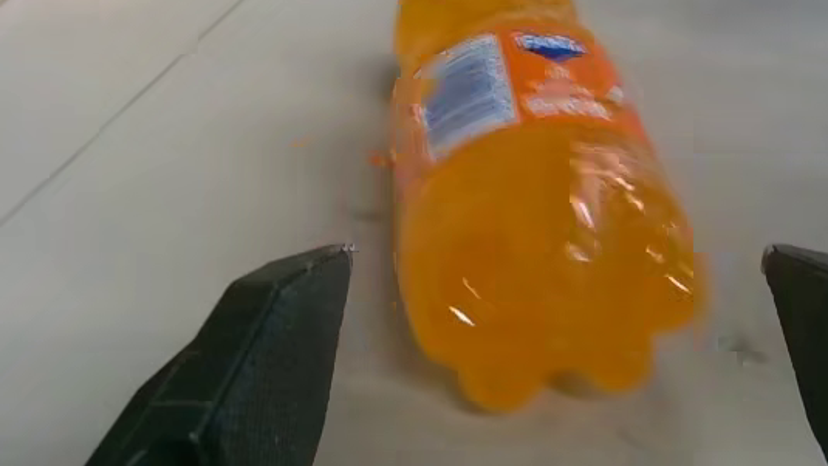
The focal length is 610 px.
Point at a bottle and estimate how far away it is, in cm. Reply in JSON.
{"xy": [534, 181], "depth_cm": 10.9}
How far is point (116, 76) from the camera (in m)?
0.200
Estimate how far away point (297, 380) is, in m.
0.078
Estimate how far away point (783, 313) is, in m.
0.096
